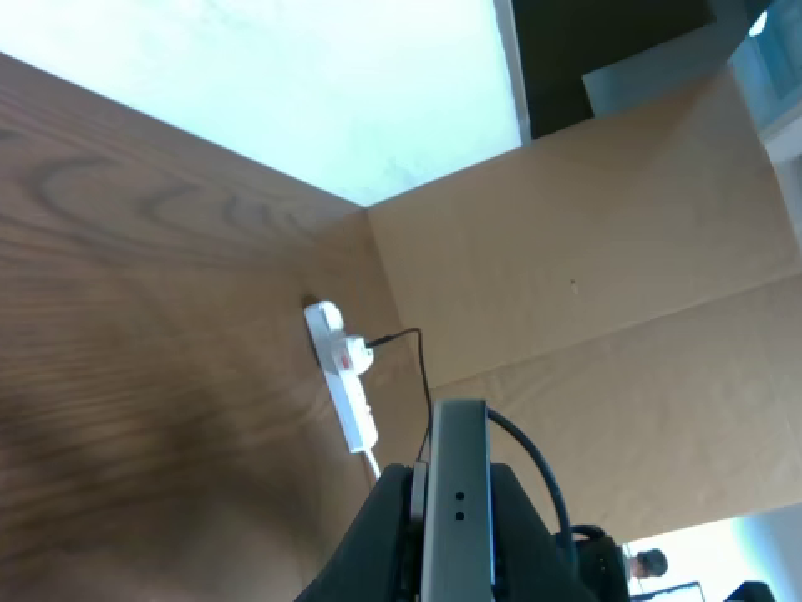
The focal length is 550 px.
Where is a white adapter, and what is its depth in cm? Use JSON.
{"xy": [343, 353], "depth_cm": 70.4}
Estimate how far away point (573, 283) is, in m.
1.067
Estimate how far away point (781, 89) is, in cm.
299.4
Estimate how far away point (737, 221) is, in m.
0.992
